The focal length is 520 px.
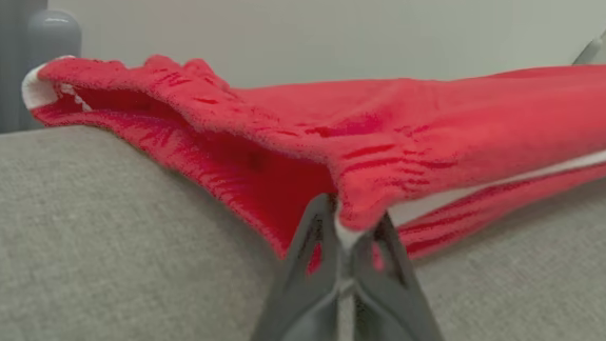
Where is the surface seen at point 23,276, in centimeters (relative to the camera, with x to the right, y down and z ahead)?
(-6.0, 2.3, 11.3)

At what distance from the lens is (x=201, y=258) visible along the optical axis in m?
0.131

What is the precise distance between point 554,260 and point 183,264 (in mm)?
129

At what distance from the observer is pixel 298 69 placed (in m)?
0.613

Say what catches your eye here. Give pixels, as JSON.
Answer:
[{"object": "garment", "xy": [457, 127]}]

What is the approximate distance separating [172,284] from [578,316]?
0.126 meters

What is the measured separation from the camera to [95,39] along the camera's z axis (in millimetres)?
459

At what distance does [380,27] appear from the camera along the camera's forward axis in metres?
0.635

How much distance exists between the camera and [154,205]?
5.53 inches

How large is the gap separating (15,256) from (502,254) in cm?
14.2

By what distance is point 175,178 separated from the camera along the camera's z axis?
0.497ft

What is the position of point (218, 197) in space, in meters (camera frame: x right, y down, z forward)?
(-0.023, 0.008, 0.146)

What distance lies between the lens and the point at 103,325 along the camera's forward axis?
10.9cm

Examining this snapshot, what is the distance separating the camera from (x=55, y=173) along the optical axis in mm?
140

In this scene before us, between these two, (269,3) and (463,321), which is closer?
(463,321)

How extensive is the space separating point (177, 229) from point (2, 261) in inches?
1.57
